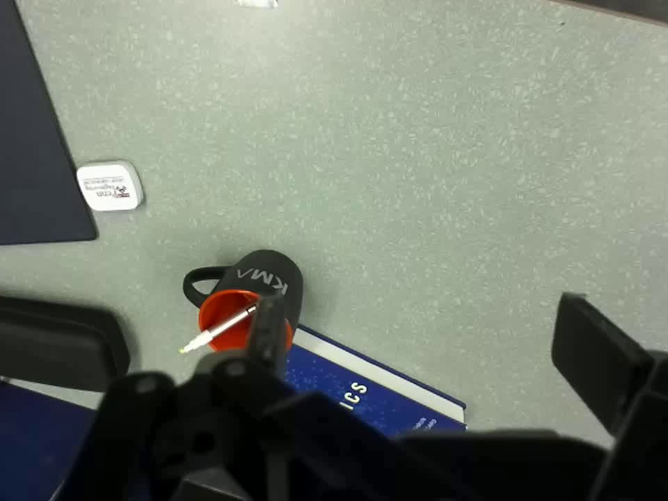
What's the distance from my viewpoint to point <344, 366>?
533 millimeters
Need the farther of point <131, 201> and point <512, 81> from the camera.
point <131, 201>
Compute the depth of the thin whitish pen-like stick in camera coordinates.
469 millimeters
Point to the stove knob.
not in frame
